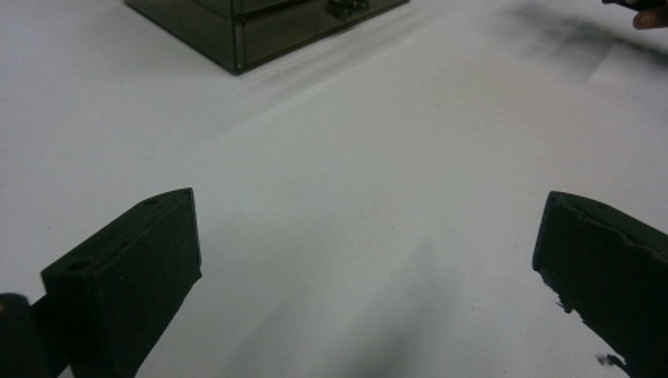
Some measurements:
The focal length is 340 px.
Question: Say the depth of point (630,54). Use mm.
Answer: About 358 millimetres from the camera.

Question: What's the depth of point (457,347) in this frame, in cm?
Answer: Depth: 13 centimetres.

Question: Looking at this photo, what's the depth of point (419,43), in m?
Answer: It's 0.30 metres away.

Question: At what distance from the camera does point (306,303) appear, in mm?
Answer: Close to 132 millimetres.

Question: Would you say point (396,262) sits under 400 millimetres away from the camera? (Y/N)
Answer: Y

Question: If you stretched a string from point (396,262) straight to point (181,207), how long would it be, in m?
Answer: It's about 0.10 metres.

